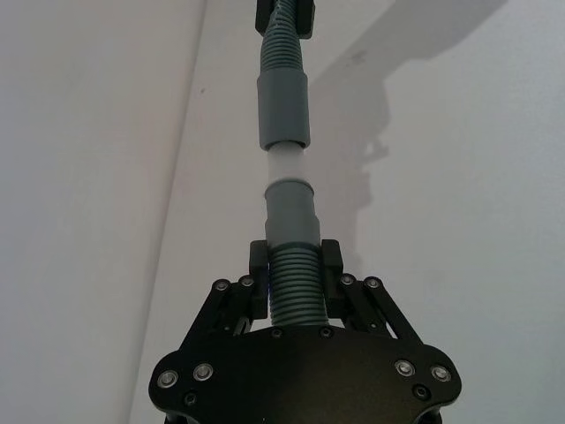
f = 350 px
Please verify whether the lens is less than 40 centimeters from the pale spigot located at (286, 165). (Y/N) Y
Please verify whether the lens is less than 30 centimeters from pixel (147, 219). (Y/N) N
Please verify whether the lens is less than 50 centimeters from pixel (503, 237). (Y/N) Y
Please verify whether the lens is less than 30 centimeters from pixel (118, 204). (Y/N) N
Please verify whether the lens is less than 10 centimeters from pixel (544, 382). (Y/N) N
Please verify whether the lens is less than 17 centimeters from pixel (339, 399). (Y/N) Y
